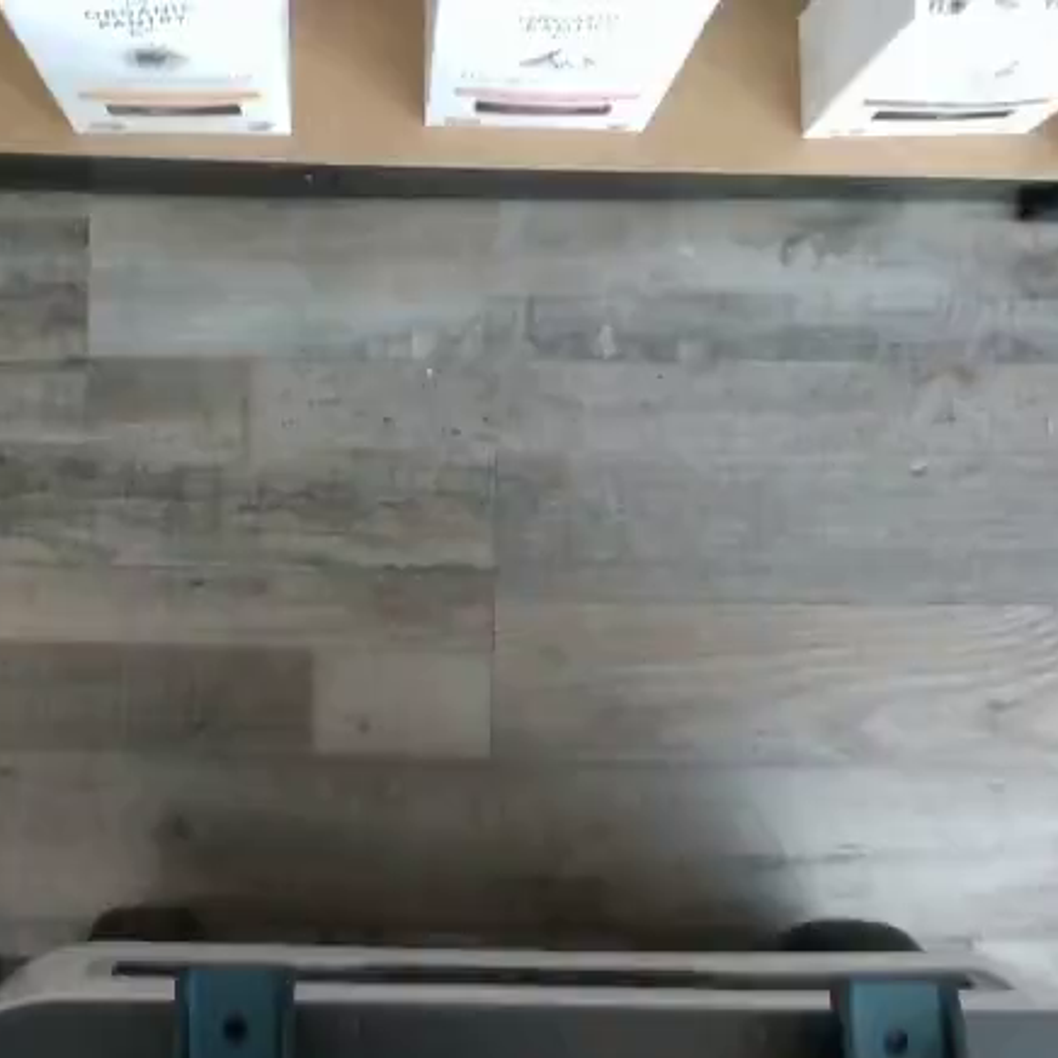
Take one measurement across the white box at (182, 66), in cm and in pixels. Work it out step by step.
Actual size ≈ 12.0 cm
Edges: (37, 66), (287, 66)
Apparent size = 287 − 37 = 250 px
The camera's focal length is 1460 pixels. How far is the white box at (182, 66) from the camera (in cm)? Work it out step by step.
Depth = focal length × actual size / apparent size = 1460 × 12.0 / 250 = 70.1 cm
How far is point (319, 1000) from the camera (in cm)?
55.4
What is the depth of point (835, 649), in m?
0.870
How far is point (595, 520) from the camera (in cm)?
87.3
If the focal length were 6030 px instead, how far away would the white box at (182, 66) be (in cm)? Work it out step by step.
Depth = focal length × actual size / apparent size = 6030 × 12.0 / 250 = 289.4 cm
